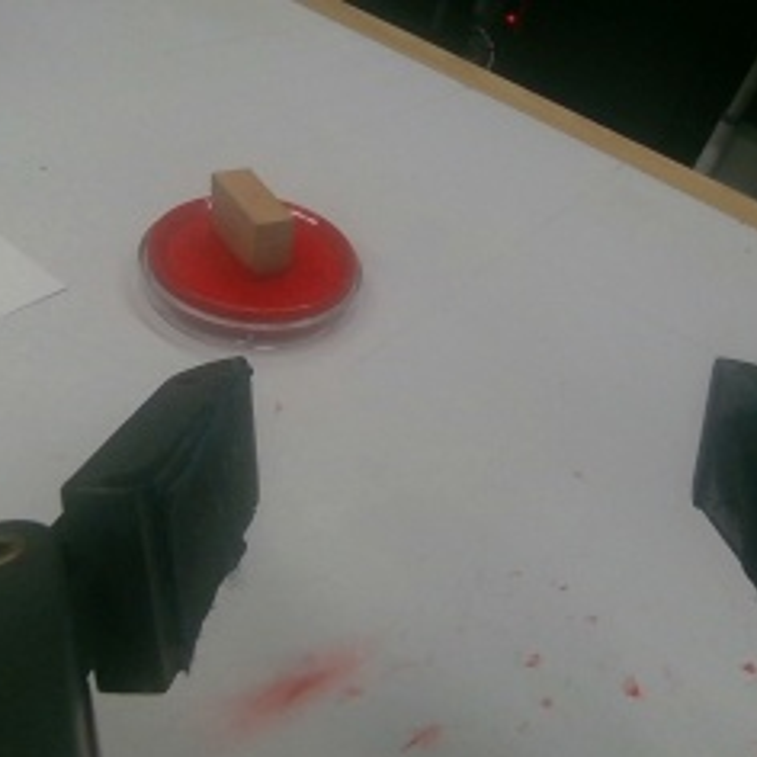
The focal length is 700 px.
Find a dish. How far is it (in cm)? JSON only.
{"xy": [242, 277], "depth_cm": 24.5}
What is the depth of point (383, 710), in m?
0.164
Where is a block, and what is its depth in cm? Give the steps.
Position in the image: (255, 222)
Opposite edges: (213, 183), (288, 258)
Size in the image = sqrt((288 - 213)^2 + (258 - 183)^2) = 106 px
Real size: about 3.7 cm
Distance from the camera = focal length * real size / size in the image = 700 * 3.7 / 106 = 24.4 cm
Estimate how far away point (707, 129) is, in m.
1.569
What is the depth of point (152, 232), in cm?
25.3
